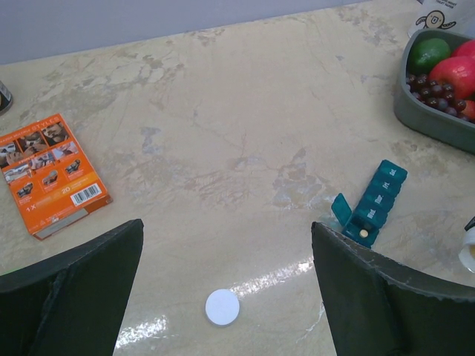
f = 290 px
* **nearer of the grey fruit tray @ (441, 126) and the white round cap @ (221, 308):** white round cap
* **the white round cap @ (221, 308) - width (cm):** 4
